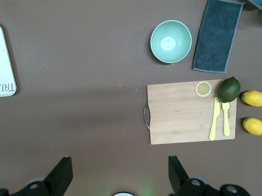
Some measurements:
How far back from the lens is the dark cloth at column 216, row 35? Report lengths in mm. The camera is 564 millimeters from the dark cloth at column 216, row 35.
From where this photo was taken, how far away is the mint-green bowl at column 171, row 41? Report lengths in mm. It's roughly 567 millimeters from the lens.
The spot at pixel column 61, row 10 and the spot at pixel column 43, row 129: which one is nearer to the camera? The spot at pixel column 61, row 10 is in front.
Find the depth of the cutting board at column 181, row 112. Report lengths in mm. It's 618 millimeters away.
